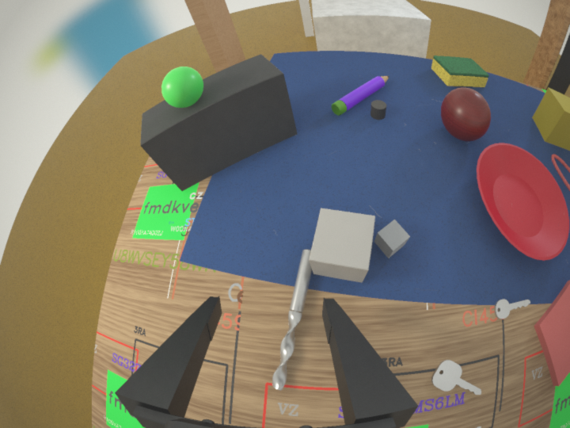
lateral delta fingertips to the ball located at (182, 87)
left: 8 centimeters

Test item: indicate whether the cap is located left or right of the gripper.
right

Am I closer to the key located at (507, 307) or to the drill bit?
the drill bit

teleop check: sideways distance from claw to the cube located at (342, 245)?
right: 5 centimeters

From the fingertips, how far forward (along the gripper axis) is the cap?
15 centimeters

The spot at (211, 292): nearer than 11 centimeters to the end effector's fingertips? Write 1 for yes and 0 for no.
1

